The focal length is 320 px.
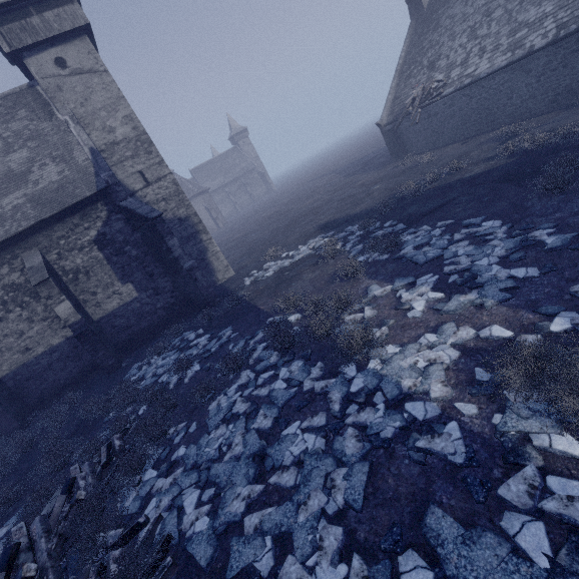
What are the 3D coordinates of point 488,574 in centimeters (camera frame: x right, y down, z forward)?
(176, 252, 300)

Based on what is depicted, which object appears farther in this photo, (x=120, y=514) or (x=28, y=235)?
(x=28, y=235)

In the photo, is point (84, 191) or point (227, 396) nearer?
point (227, 396)

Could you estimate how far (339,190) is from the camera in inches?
1050

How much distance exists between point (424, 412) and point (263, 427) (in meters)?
2.89

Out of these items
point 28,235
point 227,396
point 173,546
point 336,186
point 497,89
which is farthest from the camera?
point 336,186

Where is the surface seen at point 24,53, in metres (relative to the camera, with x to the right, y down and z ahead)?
(-11.93, -10.64, 13.68)

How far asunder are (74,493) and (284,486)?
17.1ft

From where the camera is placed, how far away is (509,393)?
4.25 m

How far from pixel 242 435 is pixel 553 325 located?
545 centimetres

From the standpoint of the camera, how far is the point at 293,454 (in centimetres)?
519

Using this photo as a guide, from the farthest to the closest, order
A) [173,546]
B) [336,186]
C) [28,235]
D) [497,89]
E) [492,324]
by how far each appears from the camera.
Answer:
[336,186], [497,89], [28,235], [492,324], [173,546]

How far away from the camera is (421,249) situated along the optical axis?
9.26m

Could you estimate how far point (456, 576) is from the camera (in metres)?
3.10

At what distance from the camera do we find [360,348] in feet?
21.5

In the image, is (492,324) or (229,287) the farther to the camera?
(229,287)

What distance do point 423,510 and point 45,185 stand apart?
55.7 ft

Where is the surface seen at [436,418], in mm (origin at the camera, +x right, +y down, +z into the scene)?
(2050, 1791, 4629)

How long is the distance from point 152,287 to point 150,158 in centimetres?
688

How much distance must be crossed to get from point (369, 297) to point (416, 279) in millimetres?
1210

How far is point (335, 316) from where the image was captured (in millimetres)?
8572

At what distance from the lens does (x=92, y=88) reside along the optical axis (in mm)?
14832

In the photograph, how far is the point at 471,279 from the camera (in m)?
6.87
